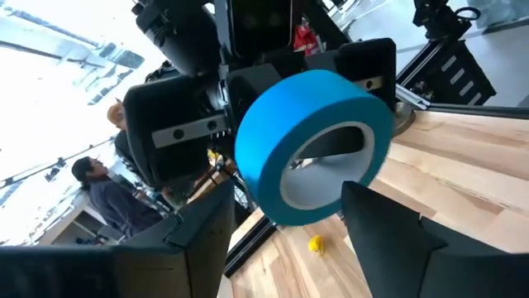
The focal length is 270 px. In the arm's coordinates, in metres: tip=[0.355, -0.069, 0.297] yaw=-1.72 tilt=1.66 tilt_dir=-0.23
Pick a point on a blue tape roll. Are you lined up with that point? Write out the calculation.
Blue tape roll: pixel (315, 103)
Going straight down, the gripper lands at: (291, 197)
Error right in the picture: about 0.032 m
Error up in the picture: about -0.013 m (as if seen from straight overhead; perspective puts the point's pixel above the landing spot)
Picture right, in the arm's axes = (cos(yaw), sin(yaw)) = (cos(-1.72), sin(-1.72)) = (-0.149, -0.989)
Picture up, in the arm's axes = (-sin(yaw), cos(yaw)) = (0.989, -0.149)
Move = error right * picture right + error up * picture up = 0.032 * (-0.149, -0.989) + (-0.013) * (0.989, -0.149) = (-0.018, -0.030) m
New position = tip + move = (0.355, -0.069) + (-0.018, -0.030) = (0.337, -0.099) m
Distance to move = sqrt((-0.018)^2 + (-0.030)^2) = 0.035 m
Lined up (within 0.02 m)? 0.035 >= 0.02, so no
